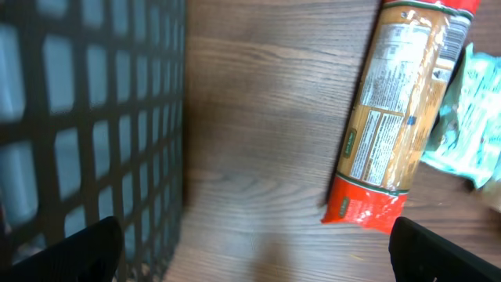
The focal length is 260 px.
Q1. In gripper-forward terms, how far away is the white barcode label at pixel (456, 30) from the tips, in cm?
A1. About 18.6 cm

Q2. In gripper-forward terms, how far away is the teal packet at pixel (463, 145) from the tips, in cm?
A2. About 16.0 cm

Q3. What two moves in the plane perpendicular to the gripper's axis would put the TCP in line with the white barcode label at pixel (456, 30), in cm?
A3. Right by 19.2 cm, then up by 6.2 cm

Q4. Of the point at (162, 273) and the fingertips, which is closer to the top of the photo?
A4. The fingertips

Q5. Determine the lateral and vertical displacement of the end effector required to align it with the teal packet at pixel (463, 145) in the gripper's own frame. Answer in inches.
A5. Right by 8.6 in, then down by 1.8 in

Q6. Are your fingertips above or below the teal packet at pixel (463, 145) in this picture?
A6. Below

